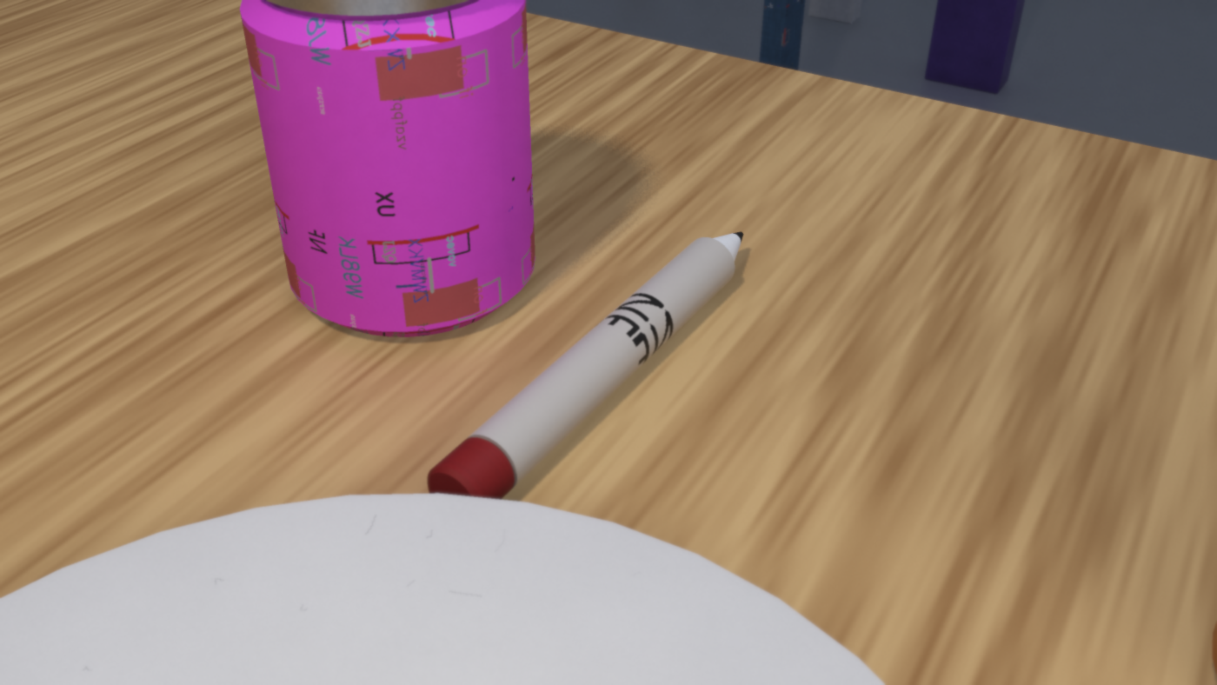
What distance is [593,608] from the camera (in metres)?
0.224

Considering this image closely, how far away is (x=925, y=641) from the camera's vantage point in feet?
0.766

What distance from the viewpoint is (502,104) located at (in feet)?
0.952

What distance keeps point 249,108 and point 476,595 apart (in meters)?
0.274

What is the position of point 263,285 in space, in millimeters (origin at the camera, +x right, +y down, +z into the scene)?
(-99, -16, 339)

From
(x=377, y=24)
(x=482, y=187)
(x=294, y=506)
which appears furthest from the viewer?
(x=482, y=187)

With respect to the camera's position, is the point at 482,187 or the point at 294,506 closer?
the point at 294,506

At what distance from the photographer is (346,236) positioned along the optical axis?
29.4 centimetres

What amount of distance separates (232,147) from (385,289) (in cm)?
14.3

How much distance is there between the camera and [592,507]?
264 millimetres

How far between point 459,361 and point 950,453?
0.126 metres

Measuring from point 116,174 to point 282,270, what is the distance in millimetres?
92

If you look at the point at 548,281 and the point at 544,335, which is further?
the point at 548,281

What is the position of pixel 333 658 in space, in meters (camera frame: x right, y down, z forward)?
(-0.052, 0.059, 0.220)

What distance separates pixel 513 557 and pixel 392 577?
0.024 metres

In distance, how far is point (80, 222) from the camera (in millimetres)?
368

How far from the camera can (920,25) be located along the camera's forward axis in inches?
111.37

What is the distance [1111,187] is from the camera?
0.391 metres

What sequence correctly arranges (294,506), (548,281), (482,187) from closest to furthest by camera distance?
(294,506) < (482,187) < (548,281)

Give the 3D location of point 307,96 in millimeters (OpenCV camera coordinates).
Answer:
(-70, -57, 275)

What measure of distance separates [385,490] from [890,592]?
4.48 inches

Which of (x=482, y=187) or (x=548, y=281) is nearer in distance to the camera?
(x=482, y=187)

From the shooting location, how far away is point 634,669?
0.704ft
